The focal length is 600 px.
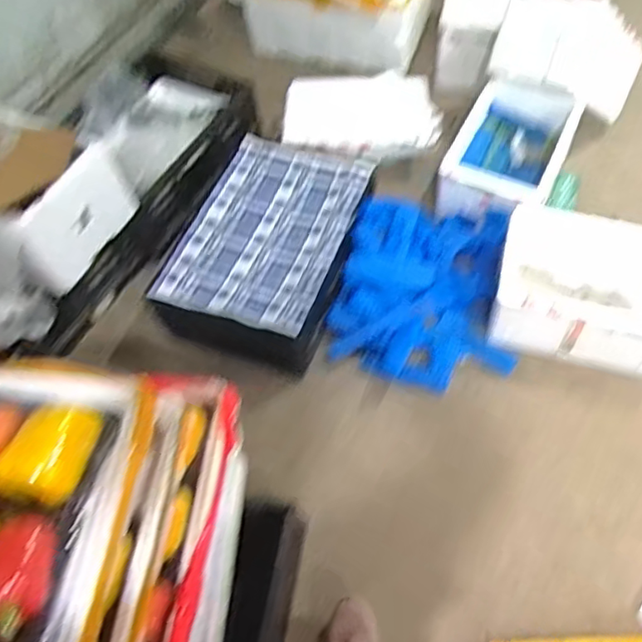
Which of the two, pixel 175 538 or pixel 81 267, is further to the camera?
pixel 81 267

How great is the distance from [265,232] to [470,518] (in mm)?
829

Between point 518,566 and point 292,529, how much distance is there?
508 millimetres

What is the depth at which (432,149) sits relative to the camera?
1768 millimetres

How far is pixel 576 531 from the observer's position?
4.176 feet

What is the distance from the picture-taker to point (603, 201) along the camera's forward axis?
1712 millimetres

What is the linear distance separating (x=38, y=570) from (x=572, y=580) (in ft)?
3.46

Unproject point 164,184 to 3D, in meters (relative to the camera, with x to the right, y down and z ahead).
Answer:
(-0.395, -0.353, 1.583)

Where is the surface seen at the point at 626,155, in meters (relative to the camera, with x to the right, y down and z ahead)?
(0.988, -0.535, 1.811)

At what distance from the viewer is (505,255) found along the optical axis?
145.6 cm

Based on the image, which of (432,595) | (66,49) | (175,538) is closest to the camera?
(175,538)

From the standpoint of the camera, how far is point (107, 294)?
1565 mm

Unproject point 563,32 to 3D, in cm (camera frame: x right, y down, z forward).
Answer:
(64.0, -76.2, 148.7)

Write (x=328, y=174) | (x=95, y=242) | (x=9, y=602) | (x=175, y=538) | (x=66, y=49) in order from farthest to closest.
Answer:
(x=66, y=49), (x=328, y=174), (x=95, y=242), (x=175, y=538), (x=9, y=602)

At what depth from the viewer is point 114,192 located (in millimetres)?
1374

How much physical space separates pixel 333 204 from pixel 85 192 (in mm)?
557

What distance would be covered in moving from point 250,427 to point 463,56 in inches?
54.11

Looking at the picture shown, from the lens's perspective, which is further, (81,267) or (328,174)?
(328,174)

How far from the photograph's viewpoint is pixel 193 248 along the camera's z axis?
4.744 ft

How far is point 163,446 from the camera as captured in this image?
846 millimetres

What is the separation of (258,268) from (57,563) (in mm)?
842

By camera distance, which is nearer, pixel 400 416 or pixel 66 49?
pixel 400 416

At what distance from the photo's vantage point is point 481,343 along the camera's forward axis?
149.1 centimetres
